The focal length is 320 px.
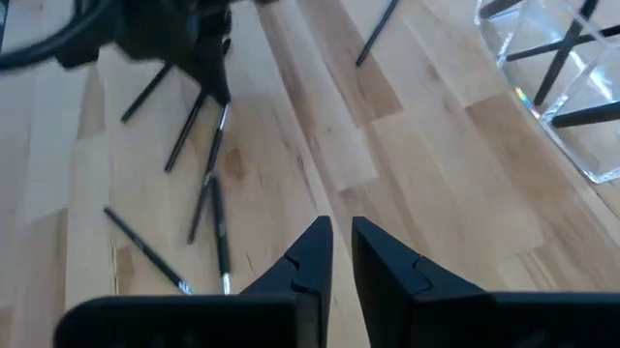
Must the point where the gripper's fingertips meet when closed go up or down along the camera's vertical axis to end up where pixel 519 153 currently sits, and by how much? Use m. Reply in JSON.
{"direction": "up", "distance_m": 0.035}

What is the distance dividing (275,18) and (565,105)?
28.1cm

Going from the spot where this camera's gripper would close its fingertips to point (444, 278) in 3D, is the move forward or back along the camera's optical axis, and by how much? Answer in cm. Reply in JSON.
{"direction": "back", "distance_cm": 4.5}

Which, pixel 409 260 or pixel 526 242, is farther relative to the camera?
pixel 526 242

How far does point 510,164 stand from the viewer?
9.19 inches

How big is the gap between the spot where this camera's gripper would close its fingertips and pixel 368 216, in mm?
129

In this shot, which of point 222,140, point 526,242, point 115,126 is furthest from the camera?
point 115,126

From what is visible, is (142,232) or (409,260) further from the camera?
(142,232)

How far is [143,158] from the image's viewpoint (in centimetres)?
28.7

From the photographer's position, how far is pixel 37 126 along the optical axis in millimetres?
325

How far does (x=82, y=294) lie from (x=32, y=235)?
8.2 centimetres

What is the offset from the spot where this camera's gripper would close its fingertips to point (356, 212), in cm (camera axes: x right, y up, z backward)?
(2.0, -0.9, -12.8)

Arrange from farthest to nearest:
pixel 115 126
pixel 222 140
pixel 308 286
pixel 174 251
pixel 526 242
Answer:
pixel 115 126 > pixel 222 140 > pixel 174 251 > pixel 526 242 > pixel 308 286

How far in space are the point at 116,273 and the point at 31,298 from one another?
0.235 feet

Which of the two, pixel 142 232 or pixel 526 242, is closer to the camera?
pixel 526 242

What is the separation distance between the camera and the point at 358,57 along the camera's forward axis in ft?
0.97

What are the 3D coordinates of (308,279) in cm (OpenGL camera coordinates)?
(-0.2, -2.1, -6.4)

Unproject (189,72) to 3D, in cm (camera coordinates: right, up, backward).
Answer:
(-10.6, 8.6, -26.2)

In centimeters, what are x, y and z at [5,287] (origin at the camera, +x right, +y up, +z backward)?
(-25.3, -9.2, -25.4)

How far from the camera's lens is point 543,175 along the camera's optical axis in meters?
0.23

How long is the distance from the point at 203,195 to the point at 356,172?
0.420 ft

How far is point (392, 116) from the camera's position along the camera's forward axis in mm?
266

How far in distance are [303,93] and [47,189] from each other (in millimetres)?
254

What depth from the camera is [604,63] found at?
0.26 m

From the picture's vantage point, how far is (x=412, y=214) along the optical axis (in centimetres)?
23.0

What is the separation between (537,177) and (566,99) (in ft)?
0.25

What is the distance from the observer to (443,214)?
0.23 m
